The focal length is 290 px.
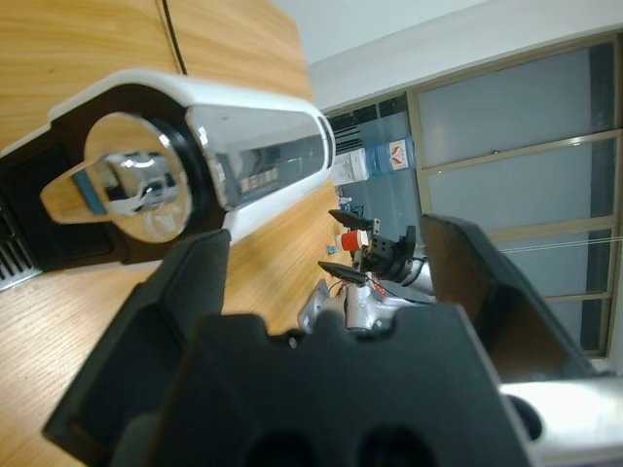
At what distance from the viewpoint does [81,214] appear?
0.134m

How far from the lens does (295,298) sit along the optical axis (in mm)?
657

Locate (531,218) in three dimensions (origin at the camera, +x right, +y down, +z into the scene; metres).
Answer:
(1.526, -0.242, 2.064)

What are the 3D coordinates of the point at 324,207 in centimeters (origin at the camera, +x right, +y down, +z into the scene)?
(2.1, -14.1, 91.8)

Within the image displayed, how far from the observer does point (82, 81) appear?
0.930 feet

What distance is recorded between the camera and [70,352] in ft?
0.816

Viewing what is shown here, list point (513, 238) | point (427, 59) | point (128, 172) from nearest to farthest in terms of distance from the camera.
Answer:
point (128, 172) → point (427, 59) → point (513, 238)

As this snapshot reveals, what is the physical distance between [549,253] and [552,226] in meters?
0.210

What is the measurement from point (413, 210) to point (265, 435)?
2.419 m

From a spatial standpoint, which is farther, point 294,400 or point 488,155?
point 488,155

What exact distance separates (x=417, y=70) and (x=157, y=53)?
5.838 feet

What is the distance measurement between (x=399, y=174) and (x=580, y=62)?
1242mm

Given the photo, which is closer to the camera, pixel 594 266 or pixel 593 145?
pixel 593 145

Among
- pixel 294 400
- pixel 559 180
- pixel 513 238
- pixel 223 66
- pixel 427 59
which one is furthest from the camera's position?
pixel 513 238

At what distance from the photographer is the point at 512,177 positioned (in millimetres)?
2010

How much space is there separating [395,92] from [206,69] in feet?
6.289

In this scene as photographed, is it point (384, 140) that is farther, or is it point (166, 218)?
point (384, 140)

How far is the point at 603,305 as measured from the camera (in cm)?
211.0

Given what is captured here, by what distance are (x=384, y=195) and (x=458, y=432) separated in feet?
7.872

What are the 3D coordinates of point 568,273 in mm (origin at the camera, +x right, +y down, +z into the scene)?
(1859, 162, 2120)

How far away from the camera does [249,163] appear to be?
15.6 centimetres

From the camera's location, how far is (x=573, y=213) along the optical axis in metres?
1.975

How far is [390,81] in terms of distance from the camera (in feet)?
5.871
